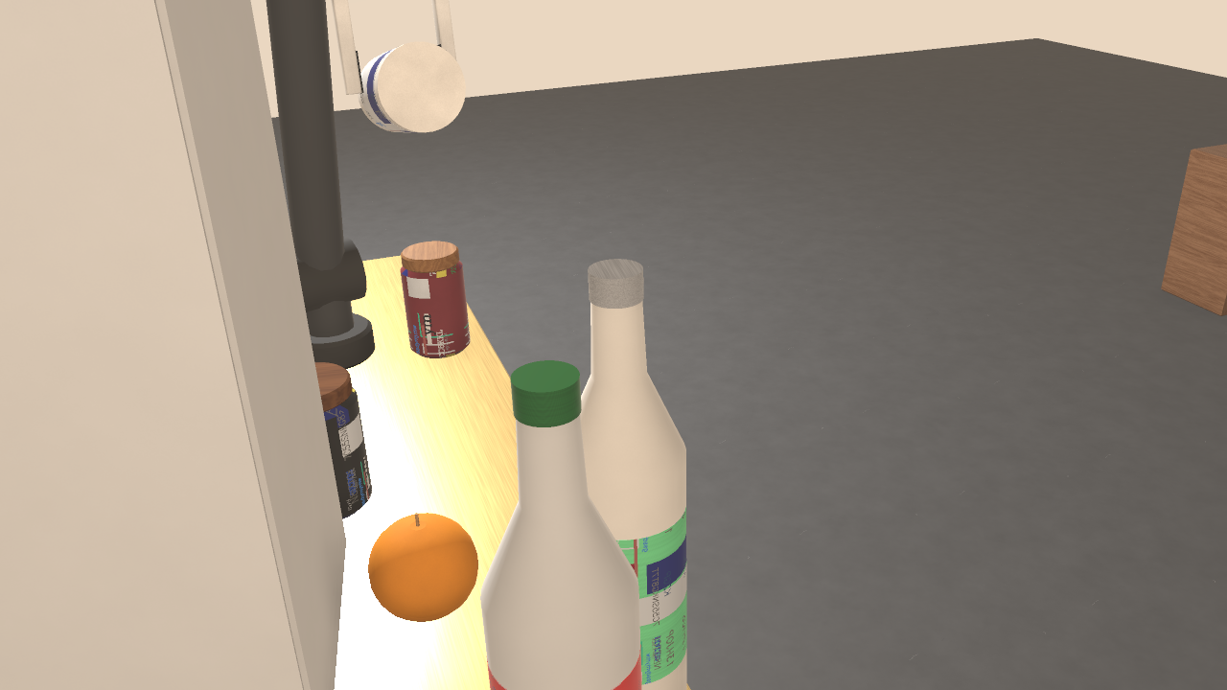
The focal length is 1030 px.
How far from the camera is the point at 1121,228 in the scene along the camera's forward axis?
3187 mm

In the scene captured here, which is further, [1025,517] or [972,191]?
[972,191]

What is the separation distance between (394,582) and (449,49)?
0.405 m

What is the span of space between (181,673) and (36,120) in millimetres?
313

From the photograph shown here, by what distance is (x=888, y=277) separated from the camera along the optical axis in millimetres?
2890

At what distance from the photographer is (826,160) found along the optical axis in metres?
3.981

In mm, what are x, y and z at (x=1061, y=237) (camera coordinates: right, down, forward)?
(1370, -330, 3136)

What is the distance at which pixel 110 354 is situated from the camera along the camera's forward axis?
19.39 inches

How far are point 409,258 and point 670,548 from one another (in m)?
0.599

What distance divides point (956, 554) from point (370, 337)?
1117 mm

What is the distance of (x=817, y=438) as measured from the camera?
6.948 ft

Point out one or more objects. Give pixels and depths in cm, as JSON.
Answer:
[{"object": "jar", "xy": [434, 299], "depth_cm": 111.0}]

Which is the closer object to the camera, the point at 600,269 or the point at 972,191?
the point at 600,269

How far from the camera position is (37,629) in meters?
0.549

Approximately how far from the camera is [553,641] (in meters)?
0.458

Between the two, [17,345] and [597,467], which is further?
[597,467]

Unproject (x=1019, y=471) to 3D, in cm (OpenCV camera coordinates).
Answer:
(78.4, 24.5, 198.2)

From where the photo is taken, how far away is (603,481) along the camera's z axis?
0.571 meters
